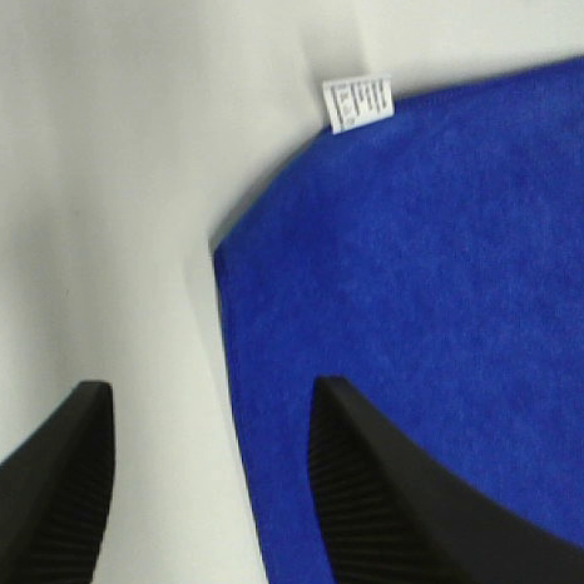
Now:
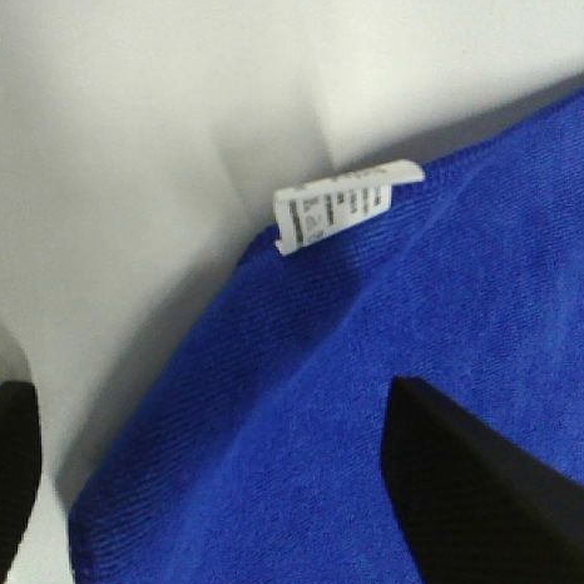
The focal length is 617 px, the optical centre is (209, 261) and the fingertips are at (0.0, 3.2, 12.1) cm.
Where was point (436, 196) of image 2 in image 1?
[427, 114]
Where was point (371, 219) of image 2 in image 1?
[383, 119]
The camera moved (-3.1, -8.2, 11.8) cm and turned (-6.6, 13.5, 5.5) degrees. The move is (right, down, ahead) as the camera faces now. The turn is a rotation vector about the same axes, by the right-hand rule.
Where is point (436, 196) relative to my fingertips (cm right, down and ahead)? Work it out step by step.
Match in image 1: (427, 114)
Lens distortion: small
Corrected for the turn = (427, 114) rotated by (6.6, -13.5, -5.5) degrees = (260, 33)
Shift in x = 260 - 436 = -176 px
Pixels from centre = 260 - 209 = 51 px
Depth = (focal length · move right - pixels from centre · move ahead) / shift = (617 · (-3.1) - 51 · 11.8) / (-176) = (-1912.7 - 601.8) / (-176) = -2514.5 / (-176) = 14.3 cm
Right of the camera = (x - centre x) · depth / focal length = (436 - 209) · 14.3 / 617 = 5.3 cm
Down from the camera = (y - centre y) · depth / focal length = (196 - 261) · 14.3 / 617 = -1.5 cm
Offset = (right, down, depth) - fingertips = (5.3, -1.5, 14.3) - (0.0, 3.2, 12.1) = (5.3, -4.7, 2.2) cm
Between the fingers? no
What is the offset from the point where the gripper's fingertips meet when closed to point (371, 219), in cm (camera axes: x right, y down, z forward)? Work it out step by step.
Match in image 1: (383, 119)
Lens distortion: small
Corrected for the turn = (383, 119) rotated by (6.6, -13.5, -5.5) degrees = (219, 39)
Shift in y = 39 - 219 = -180 px
Pixels from centre = 39 - 261 = -222 px
Depth = (focal length · move down - pixels from centre · move ahead) / shift = (617 · (-8.2) - (-222) · 11.8) / (-180) = (-5059.4 - (-2619.6)) / (-180) = -2439.8 / (-180) = 13.6 cm
Right of the camera = (x - centre x) · depth / focal length = (371 - 209) · 13.6 / 617 = 3.6 cm
Down from the camera = (y - centre y) · depth / focal length = (219 - 261) · 13.6 / 617 = -0.9 cm
Offset = (right, down, depth) - fingertips = (3.6, -0.9, 13.6) - (0.0, 3.2, 12.1) = (3.6, -4.1, 1.5) cm
Between the fingers? no
